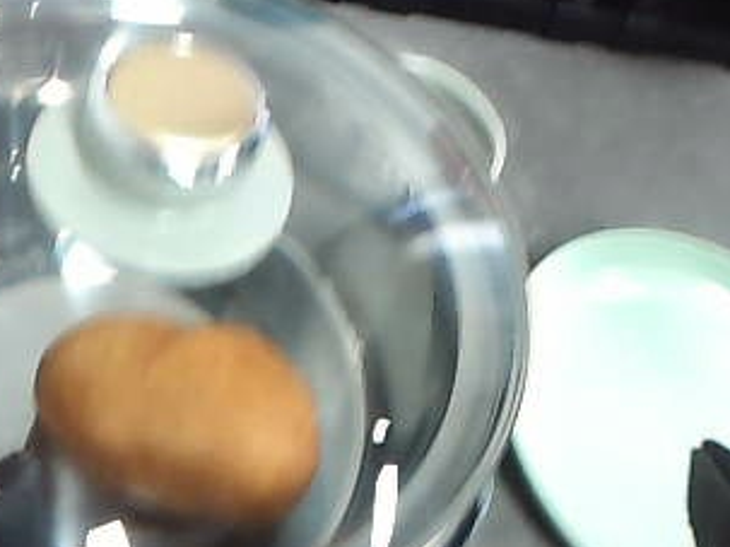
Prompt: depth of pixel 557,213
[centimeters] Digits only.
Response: 58.5

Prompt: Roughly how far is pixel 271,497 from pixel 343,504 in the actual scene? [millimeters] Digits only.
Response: 47

